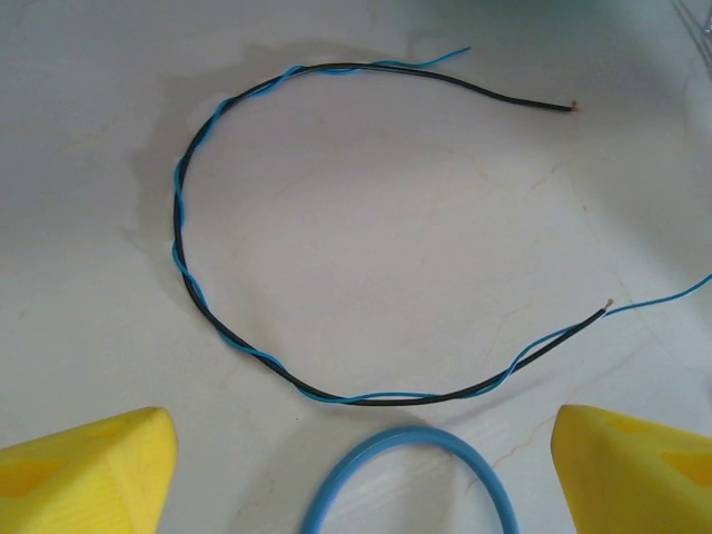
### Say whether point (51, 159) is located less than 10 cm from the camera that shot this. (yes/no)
No.

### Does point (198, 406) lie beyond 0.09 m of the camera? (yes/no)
Yes.

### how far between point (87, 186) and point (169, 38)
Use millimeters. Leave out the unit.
92

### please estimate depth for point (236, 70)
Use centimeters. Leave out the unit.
24.1

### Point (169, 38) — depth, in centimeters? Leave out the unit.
23.3

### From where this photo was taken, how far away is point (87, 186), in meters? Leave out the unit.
0.207

